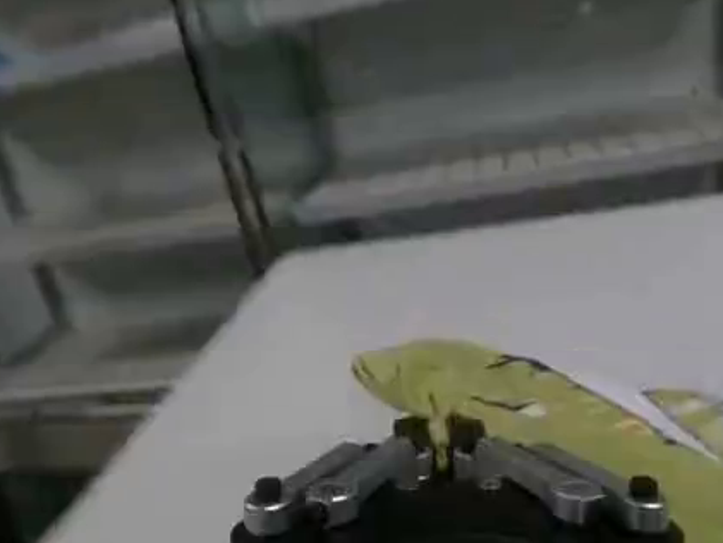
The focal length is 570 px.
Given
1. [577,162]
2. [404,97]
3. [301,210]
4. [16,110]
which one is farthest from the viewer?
[16,110]

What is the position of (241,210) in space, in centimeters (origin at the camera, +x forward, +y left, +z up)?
(105.1, 21.6, 11.0)

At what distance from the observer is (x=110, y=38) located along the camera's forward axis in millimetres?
1027

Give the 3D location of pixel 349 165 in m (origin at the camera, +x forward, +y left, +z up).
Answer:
(1.368, 0.026, 0.251)

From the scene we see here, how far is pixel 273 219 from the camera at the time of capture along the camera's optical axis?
1082 millimetres

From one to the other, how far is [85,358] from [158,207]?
0.515m

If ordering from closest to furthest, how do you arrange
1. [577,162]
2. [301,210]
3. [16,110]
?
[577,162], [301,210], [16,110]

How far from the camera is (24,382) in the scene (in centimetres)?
151.8

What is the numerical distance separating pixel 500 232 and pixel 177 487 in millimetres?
403

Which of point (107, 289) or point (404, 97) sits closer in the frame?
point (404, 97)

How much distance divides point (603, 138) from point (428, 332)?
2.759ft

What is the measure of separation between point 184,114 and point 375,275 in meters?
1.084

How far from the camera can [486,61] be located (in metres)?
1.293

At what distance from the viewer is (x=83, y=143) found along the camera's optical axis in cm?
157.3

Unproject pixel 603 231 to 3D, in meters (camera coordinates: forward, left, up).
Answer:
(0.542, -0.239, 0.040)

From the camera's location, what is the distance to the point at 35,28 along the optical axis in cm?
146.8

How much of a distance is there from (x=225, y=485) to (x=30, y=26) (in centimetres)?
153.8

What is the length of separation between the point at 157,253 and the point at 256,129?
0.715 metres

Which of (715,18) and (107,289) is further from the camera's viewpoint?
(107,289)

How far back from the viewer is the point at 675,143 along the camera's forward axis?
0.950m

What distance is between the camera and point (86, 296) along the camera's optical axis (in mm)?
1776

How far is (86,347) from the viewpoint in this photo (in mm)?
1671

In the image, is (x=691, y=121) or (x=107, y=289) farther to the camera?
(x=107, y=289)
